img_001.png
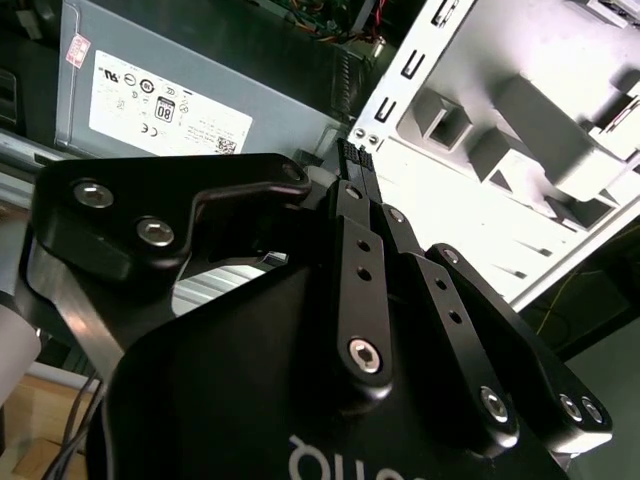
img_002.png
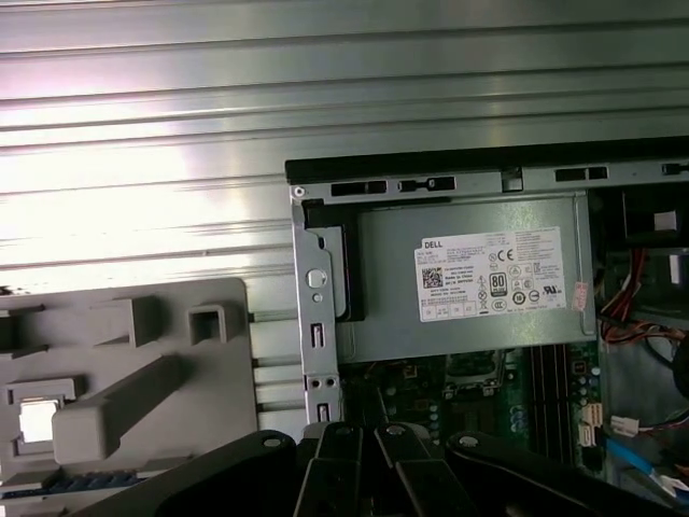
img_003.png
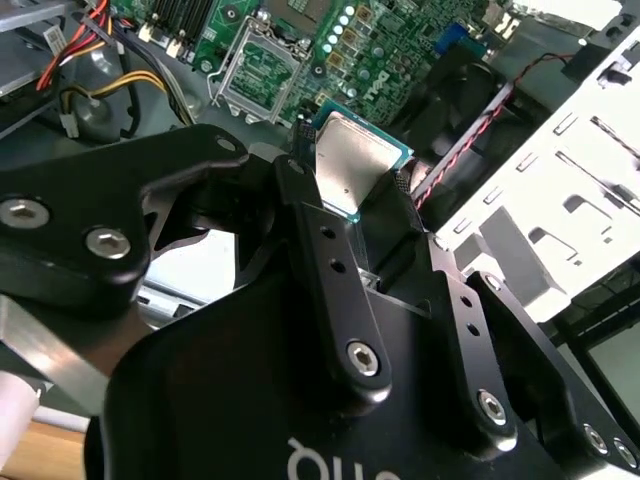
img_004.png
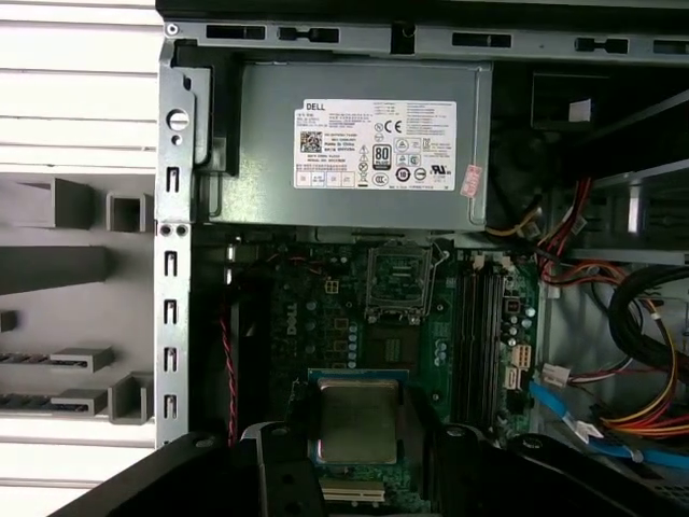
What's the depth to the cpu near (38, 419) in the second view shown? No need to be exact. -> approx. 35 centimetres
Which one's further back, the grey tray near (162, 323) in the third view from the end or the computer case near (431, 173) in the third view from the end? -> the grey tray
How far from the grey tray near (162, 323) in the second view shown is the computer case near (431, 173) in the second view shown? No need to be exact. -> approx. 27 centimetres
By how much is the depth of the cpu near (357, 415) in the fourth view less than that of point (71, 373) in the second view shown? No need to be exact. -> 20 centimetres
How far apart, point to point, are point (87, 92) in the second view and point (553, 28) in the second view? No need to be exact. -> approx. 41 centimetres
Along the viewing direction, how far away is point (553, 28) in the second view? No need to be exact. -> approx. 38 centimetres
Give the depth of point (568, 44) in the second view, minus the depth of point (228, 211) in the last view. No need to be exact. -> 17 centimetres
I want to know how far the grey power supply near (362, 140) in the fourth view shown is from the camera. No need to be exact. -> approx. 20 centimetres
